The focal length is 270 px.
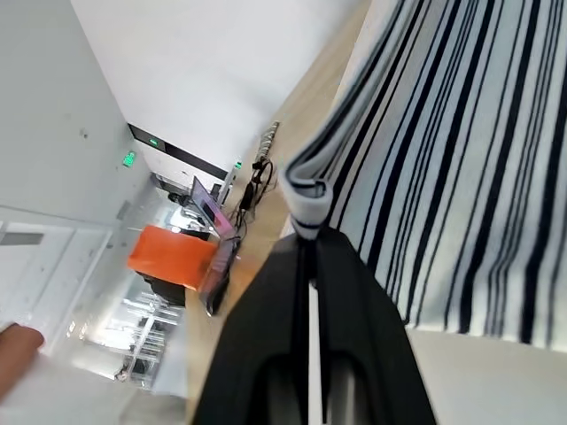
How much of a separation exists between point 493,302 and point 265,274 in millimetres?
113

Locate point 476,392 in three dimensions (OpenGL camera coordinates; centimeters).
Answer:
(8.8, -8.0, -12.9)

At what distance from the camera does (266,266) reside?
74mm

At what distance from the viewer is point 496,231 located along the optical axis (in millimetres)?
133

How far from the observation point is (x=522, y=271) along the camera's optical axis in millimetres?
120

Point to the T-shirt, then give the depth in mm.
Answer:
[461, 177], 153 mm

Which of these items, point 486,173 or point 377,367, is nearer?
point 377,367

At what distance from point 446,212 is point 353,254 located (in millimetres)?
101

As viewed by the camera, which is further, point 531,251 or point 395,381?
point 531,251

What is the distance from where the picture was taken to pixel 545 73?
0.145 m

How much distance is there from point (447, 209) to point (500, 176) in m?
0.030

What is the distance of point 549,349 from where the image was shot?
0.109 meters

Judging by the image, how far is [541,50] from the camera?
0.495 feet

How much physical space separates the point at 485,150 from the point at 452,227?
5.0cm

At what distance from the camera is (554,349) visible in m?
0.109

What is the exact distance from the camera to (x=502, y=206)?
135 mm

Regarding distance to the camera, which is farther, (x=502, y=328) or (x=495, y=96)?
(x=495, y=96)

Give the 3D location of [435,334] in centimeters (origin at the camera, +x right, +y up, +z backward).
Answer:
(7.5, -5.6, -14.2)
